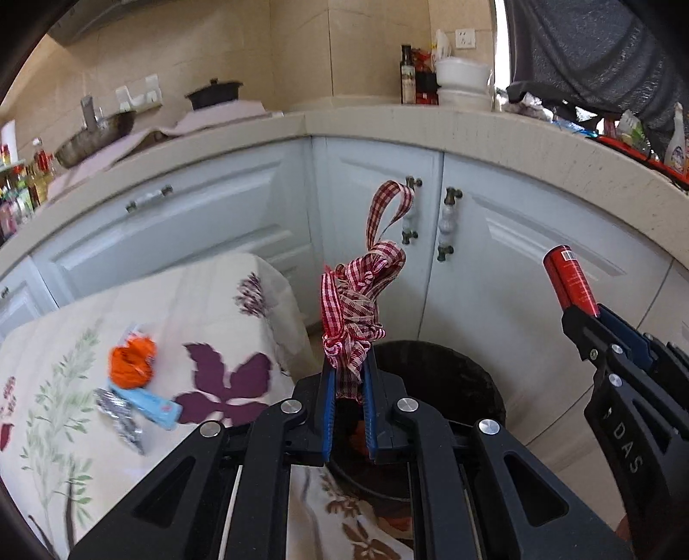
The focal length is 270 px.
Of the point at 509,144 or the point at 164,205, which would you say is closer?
the point at 509,144

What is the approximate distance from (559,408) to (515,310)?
0.614ft

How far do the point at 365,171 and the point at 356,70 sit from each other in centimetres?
43.7

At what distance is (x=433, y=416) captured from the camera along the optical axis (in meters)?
0.071

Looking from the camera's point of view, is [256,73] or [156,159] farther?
[256,73]

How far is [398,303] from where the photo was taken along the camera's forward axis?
0.577m

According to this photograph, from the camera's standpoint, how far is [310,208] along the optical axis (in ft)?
2.339

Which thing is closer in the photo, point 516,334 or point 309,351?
point 516,334

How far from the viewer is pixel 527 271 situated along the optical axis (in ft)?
0.949

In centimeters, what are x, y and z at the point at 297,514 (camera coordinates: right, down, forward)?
(-3.0, 13.4, 11.3)

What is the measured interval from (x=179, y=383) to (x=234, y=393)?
55mm

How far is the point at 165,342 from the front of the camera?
0.213 metres

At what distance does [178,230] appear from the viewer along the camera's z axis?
1.708 ft

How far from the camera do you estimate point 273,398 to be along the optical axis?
17.7 cm

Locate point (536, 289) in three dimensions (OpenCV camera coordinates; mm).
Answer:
(249, 0, 285)

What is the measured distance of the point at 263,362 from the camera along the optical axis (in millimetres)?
200

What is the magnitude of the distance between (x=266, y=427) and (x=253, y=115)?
75.5 centimetres
